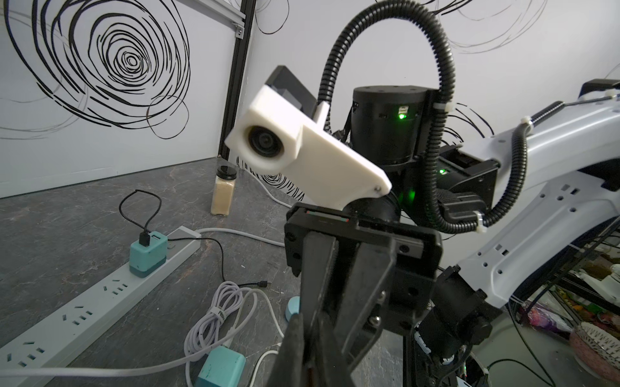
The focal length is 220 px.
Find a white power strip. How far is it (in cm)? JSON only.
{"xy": [52, 343], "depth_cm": 21.8}
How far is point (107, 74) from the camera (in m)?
0.46
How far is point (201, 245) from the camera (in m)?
0.43
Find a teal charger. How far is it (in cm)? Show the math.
Location: (147, 257)
Edges: (138, 240), (158, 267)
Size in pixels = sqrt((158 - 138)**2 + (267 - 240)**2) = 34 px
Physical size ~ 4.7 cm
Distance = focal length * physical size / size in pixels = 220 * 4.7 / 34 = 30.4 cm
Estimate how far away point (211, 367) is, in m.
0.24
